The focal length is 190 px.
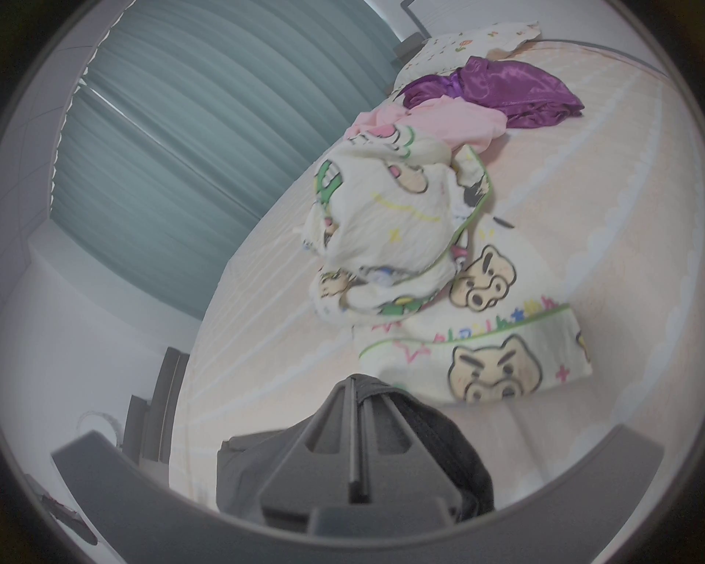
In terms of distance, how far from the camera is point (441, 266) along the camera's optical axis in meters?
0.102

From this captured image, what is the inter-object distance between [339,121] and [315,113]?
7.00 inches

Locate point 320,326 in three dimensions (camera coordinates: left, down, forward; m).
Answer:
(0.035, 0.048, 0.203)

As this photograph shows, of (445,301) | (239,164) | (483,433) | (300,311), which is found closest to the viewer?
(483,433)

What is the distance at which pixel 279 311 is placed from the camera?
0.286 meters

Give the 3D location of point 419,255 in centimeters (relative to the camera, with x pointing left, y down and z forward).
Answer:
(-3.5, -1.4, 9.7)

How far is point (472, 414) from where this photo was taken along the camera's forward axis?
0.267 feet

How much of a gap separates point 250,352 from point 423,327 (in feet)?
0.948

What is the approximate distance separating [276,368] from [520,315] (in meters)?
0.249

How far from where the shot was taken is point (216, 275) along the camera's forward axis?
66.90 inches

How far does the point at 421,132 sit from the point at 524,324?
14.8 cm

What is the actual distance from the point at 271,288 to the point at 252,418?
0.233 metres

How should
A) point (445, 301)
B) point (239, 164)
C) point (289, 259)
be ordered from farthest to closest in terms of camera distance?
point (239, 164) → point (289, 259) → point (445, 301)

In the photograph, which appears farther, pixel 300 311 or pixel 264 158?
pixel 264 158

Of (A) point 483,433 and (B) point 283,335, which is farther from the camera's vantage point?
(B) point 283,335

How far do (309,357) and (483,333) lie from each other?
6.33 inches

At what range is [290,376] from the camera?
7.59 inches

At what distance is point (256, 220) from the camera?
1.442 metres

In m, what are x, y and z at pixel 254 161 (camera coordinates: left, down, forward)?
(0.700, -0.871, 1.133)

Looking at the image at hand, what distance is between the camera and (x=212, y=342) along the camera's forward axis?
50.4cm

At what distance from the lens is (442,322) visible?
0.390ft

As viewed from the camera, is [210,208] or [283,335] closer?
[283,335]

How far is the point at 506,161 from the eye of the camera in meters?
0.141
